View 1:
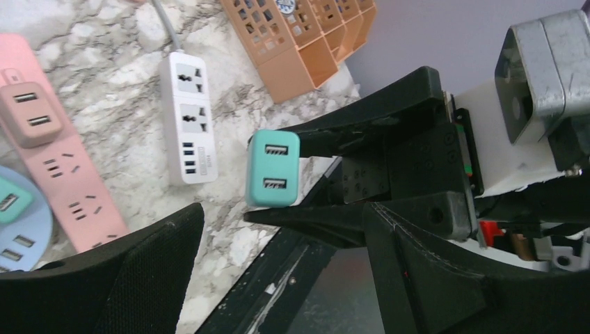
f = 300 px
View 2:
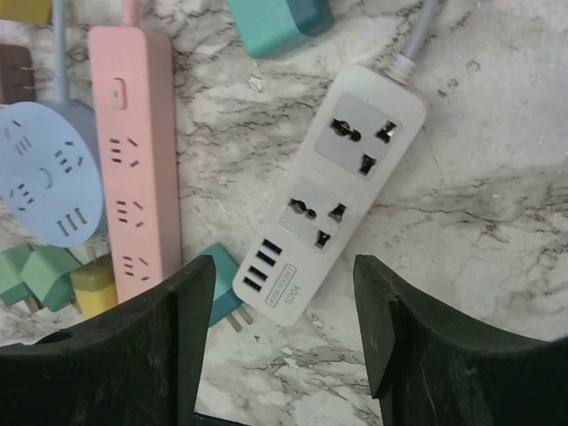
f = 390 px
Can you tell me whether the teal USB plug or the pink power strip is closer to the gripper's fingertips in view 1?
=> the teal USB plug
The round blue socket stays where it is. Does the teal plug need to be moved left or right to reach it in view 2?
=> left
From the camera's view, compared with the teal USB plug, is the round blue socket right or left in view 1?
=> left
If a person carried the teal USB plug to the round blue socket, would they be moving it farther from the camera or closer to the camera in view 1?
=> farther
